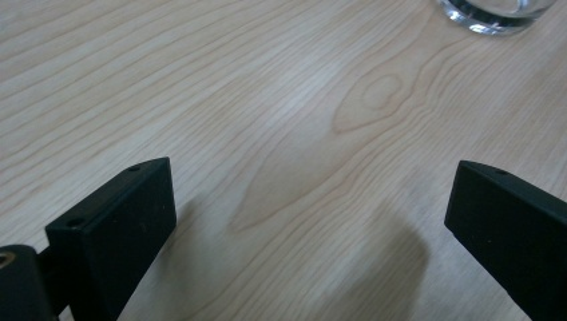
Input: Range to the spot at [46, 159]?
Output: 10.8 cm from the camera.
Input: The spot at [221, 18] or the spot at [248, 240]: which one is farther away from the camera?
Output: The more distant is the spot at [221, 18].
Input: Distance of the spot at [107, 225] relative to the spot at [221, 18]?
Output: About 12.2 cm, straight-line.
Input: How far does the camera sit from the spot at [112, 15]?
Output: Estimated at 14.2 cm.
